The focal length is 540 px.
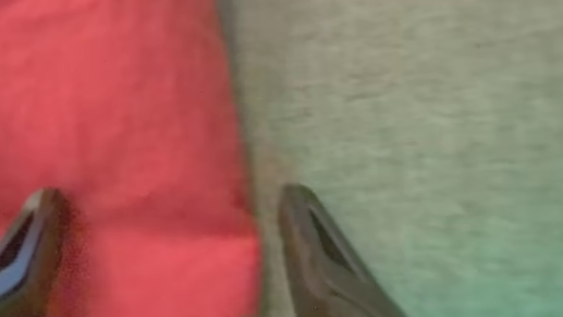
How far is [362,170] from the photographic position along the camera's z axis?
9.7 centimetres

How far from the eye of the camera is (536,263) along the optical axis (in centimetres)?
8.5

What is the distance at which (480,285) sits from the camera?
3.38 inches

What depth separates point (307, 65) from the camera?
10.8 centimetres

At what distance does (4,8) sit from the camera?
0.345ft

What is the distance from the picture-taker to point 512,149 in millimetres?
91

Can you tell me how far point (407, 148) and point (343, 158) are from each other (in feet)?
0.034

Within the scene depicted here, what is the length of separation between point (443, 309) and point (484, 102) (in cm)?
3.4

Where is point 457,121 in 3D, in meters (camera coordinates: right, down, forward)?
(0.028, -0.006, 0.095)

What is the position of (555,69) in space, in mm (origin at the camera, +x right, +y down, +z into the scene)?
(42, -14, 94)

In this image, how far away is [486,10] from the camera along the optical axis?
0.101m

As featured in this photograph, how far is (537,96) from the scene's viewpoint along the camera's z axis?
9.3 cm

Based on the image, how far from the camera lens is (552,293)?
8.3 cm

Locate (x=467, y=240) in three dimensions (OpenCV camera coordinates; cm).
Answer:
(2.7, 1.2, 8.8)
